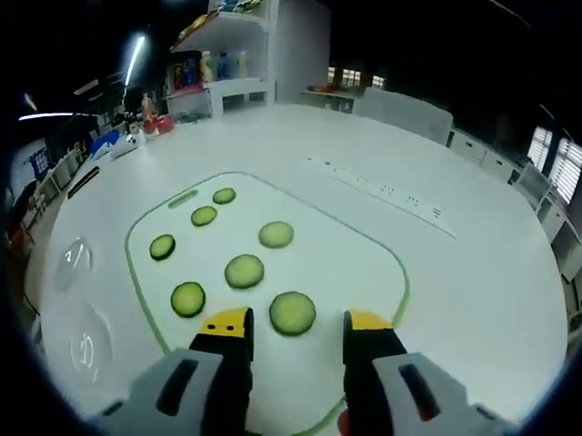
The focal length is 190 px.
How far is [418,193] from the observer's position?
0.267 m

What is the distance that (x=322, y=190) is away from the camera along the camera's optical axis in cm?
25.5

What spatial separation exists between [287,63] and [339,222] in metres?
2.690

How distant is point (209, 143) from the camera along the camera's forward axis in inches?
16.03

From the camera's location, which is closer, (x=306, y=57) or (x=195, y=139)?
(x=195, y=139)

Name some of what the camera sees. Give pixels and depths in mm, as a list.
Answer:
- cutting board (364, 272): 153 mm

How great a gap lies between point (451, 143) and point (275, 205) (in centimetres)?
208.0

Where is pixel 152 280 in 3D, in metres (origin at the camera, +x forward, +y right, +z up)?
(0.130, -0.136, -0.056)

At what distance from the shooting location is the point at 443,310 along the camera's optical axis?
0.405 ft

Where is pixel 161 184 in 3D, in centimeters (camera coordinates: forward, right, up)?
(26.2, -23.9, 5.9)

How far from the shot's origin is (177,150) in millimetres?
385

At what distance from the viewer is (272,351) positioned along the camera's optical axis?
103 mm

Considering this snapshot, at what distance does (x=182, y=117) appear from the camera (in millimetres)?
636

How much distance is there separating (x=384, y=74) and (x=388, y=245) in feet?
13.238

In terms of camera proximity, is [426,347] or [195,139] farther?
[195,139]

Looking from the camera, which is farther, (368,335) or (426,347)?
(426,347)

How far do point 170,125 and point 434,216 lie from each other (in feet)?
2.770

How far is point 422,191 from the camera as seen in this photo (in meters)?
0.276
